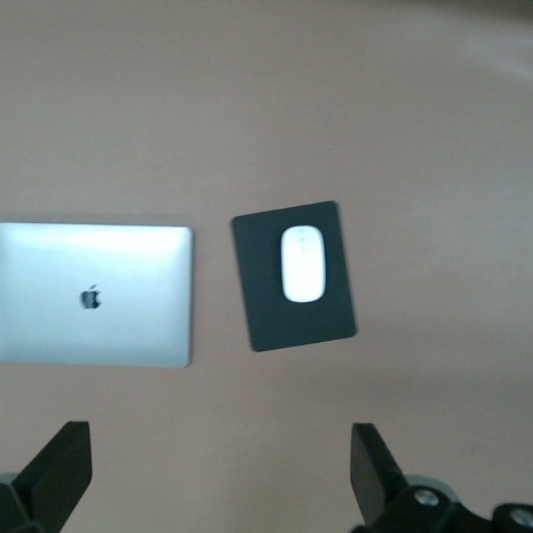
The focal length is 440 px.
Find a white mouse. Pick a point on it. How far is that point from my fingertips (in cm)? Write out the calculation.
Where the fingertips would meet: pixel (220, 445), depth ~ 16.4 cm
White mouse: pixel (304, 263), depth ~ 65.7 cm
Ahead = object depth - fingertip depth = 65.7 - 16.4 = 49.3 cm
Right of the fingertips ~ 9.4 cm
Down from the fingertips ~ -8.4 cm
Total distance = sqrt(ahead**2 + right**2 + down**2) = sqrt(49.3**2 + 9.4**2 + (-8.4)**2) = 50.9 cm
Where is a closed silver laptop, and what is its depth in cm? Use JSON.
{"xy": [90, 294], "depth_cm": 66.8}
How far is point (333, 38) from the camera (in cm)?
65.6
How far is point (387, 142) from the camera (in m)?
0.662
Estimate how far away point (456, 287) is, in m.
0.671
